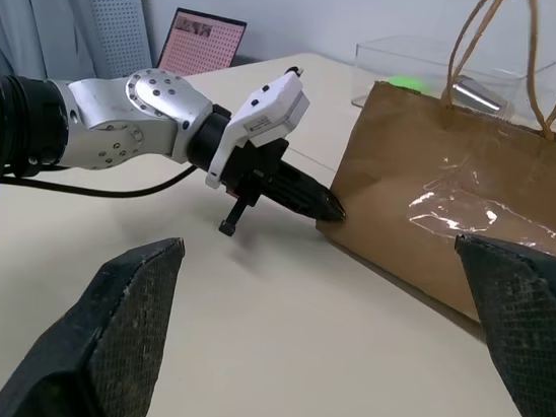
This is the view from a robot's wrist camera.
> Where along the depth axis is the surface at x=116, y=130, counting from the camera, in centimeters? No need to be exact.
28cm
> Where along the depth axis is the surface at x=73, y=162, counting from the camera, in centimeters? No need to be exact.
28cm
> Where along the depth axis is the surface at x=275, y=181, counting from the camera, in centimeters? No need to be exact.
33cm
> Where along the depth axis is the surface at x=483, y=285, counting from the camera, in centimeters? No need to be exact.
9cm
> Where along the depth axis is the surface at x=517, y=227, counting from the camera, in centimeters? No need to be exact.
27cm
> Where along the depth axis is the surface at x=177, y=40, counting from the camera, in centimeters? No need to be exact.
111cm
